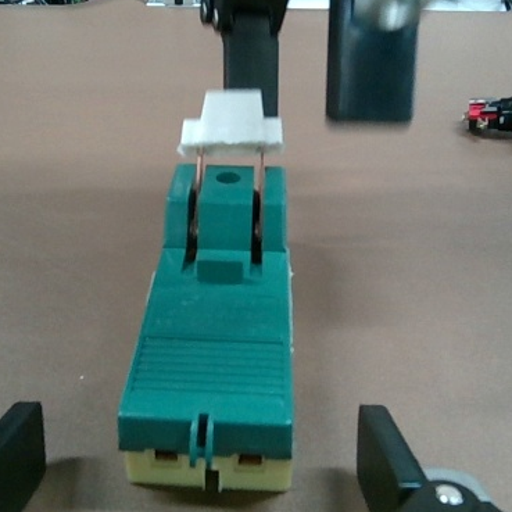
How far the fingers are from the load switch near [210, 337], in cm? Distance is 3.8 cm.
